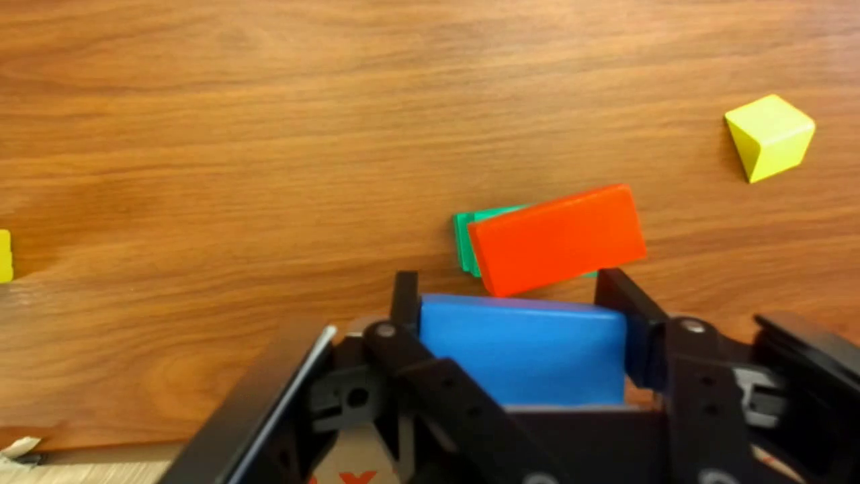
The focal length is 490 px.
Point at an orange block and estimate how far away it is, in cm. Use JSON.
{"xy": [557, 238], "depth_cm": 18.5}
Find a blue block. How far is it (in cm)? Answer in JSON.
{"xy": [524, 353], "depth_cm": 14.1}
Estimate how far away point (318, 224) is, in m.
0.272
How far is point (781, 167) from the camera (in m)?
0.266
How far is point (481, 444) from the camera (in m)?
0.076
